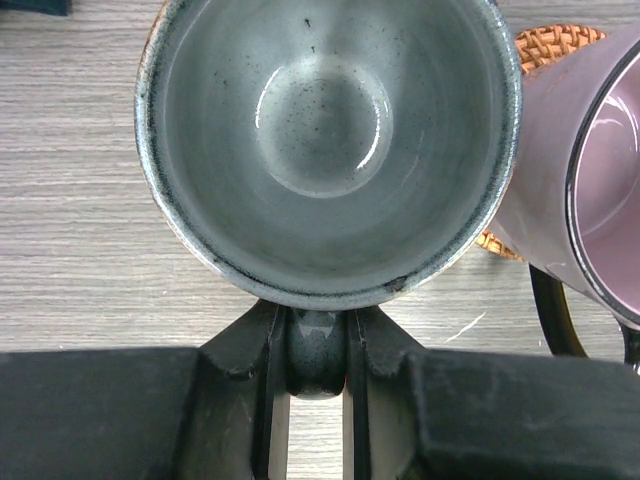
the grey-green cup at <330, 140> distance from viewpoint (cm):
12.6
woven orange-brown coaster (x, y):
<555, 45>
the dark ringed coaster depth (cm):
not found
